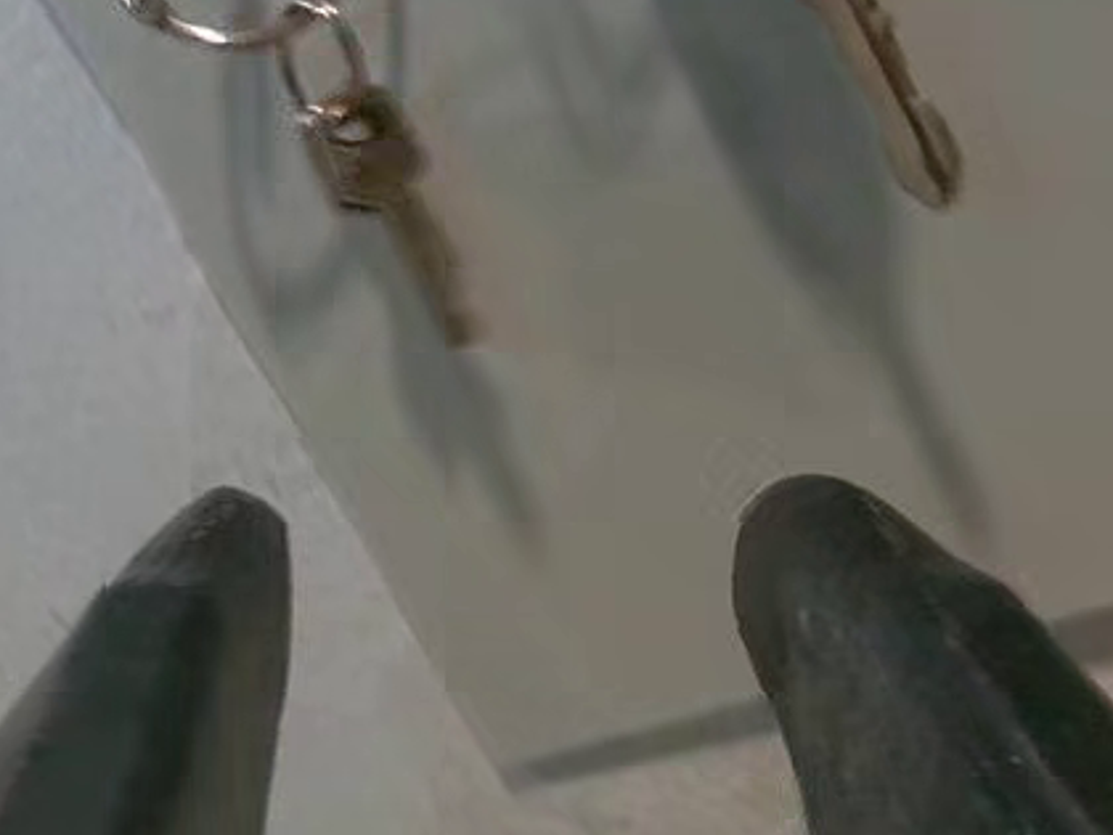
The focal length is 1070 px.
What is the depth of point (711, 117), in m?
0.131
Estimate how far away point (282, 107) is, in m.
0.160
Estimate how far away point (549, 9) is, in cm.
13.6
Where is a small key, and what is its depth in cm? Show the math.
Location: (367, 149)
Opposite edges: (340, 95), (453, 344)
Size in the image = sqrt((453 - 340)^2 + (344 - 95)^2) = 273 px
True size: about 3.9 cm
Depth = focal length * true size / size in the image = 1070 * 3.9 / 273 = 15.3 cm
